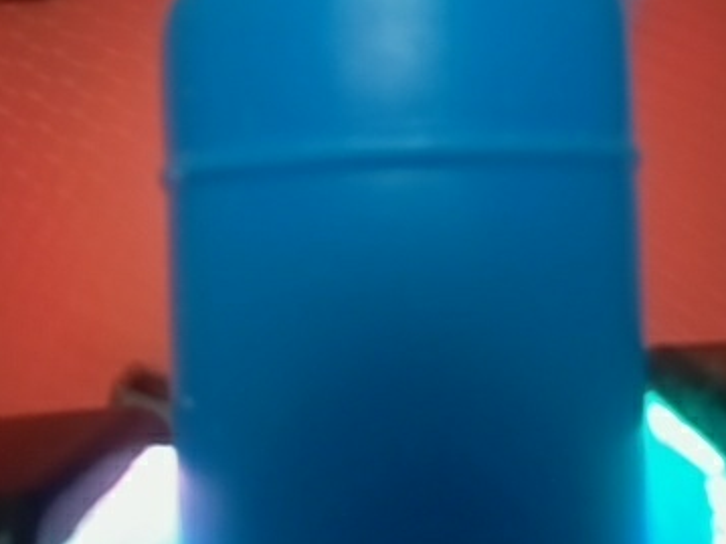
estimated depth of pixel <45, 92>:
21.0 centimeters
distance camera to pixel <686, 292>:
20.2 centimeters
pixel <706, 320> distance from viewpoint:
20.1 centimeters
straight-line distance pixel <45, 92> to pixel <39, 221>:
4.1 centimeters
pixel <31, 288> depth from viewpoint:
20.7 centimeters
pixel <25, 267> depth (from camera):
20.7 centimeters
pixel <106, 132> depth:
20.9 centimeters
